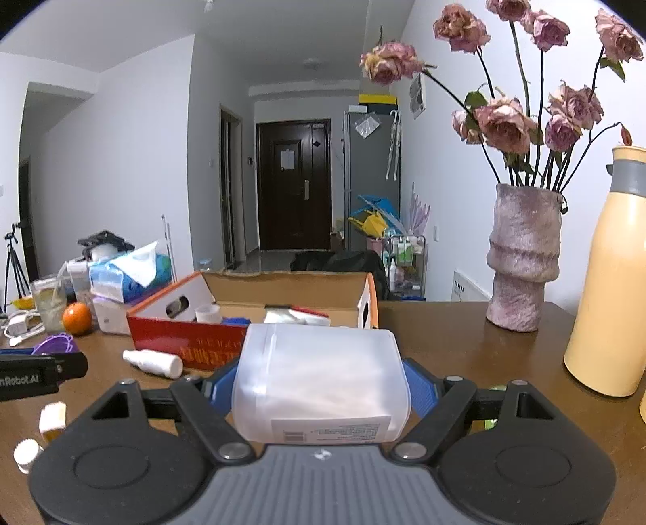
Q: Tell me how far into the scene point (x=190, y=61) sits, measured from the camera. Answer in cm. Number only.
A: 202.0
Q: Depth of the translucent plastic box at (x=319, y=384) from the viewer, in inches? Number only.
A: 4.7
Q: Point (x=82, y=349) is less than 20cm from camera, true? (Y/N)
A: N
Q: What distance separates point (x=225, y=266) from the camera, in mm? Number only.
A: 3528
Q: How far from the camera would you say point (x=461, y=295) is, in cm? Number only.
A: 130.0
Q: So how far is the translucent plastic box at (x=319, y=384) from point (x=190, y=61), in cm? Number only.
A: 319.6
